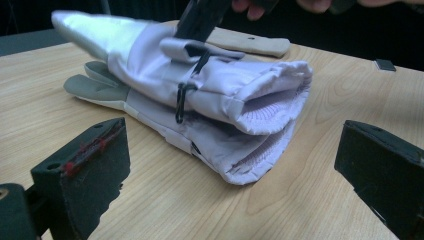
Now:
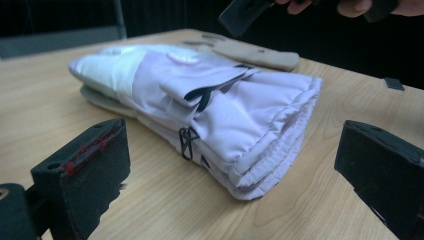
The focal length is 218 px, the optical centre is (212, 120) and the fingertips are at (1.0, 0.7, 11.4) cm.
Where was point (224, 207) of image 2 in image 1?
[217, 196]
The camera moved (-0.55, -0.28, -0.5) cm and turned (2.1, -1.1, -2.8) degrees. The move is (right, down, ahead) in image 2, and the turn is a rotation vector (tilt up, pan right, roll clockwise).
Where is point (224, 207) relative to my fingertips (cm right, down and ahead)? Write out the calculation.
In image 1: (217, 196)
Lens distortion: small
Corrected for the turn = (217, 196) rotated by (-2.1, 1.1, 2.8) degrees = (217, 205)
Disparity in x = 217 - 224 = -7 px, too small to triangulate
Depth ~ 15.2 cm
Right of the camera = (x - centre x) * depth / focal length = (224 - 212) * 15.2 / 218 = 0.8 cm
Down from the camera = (y - centre y) * depth / focal length = (207 - 120) * 15.2 / 218 = 6.1 cm
From the fingertips = (right, down, depth) - fingertips = (0.8, 6.1, 15.2) - (1.0, 0.7, 11.4) = (-0.2, 5.4, 3.8) cm
Between the fingers? no
